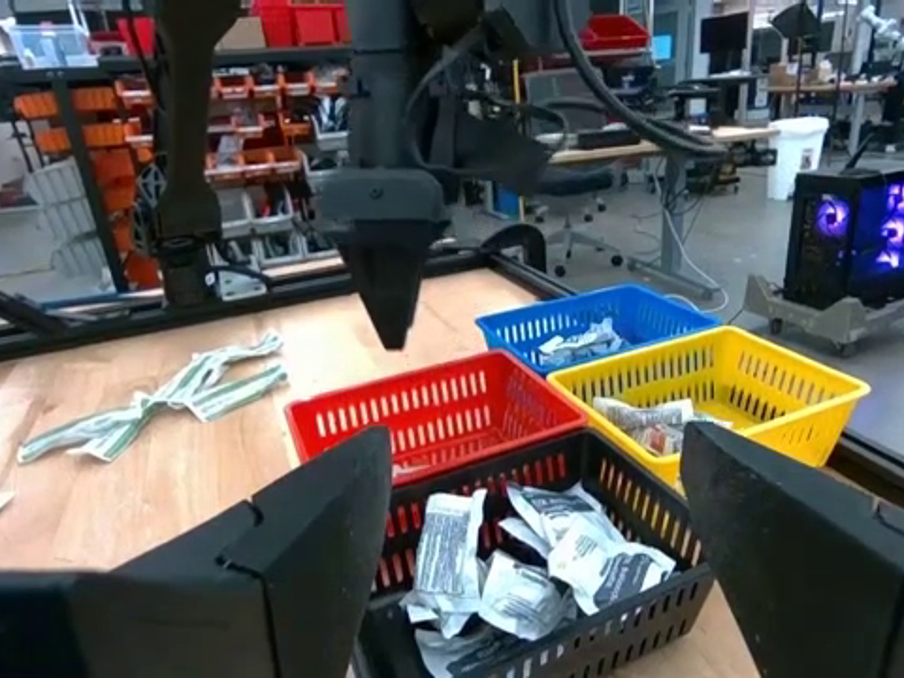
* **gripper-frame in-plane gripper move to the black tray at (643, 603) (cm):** right 6 / down 12
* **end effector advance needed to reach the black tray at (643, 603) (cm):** 9
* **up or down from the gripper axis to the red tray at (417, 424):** down
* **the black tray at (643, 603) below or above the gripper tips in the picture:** below
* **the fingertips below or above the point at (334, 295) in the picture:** below
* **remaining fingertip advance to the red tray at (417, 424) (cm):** 27
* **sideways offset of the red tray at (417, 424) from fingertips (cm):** left 5
